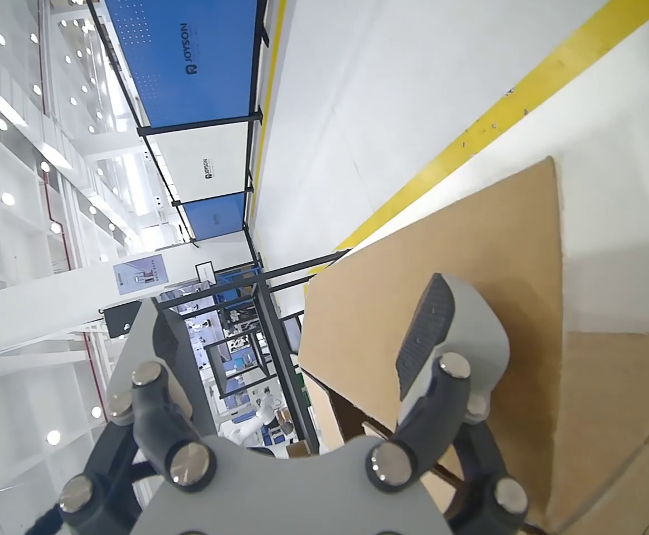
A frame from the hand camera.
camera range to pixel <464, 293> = 8.8 centimeters.
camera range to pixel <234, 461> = 5.8 centimeters.
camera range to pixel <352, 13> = 119.6 centimeters.
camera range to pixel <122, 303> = 343.6 centimeters.
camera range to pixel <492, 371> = 7.7 centimeters.
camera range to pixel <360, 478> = 5.7 centimeters.
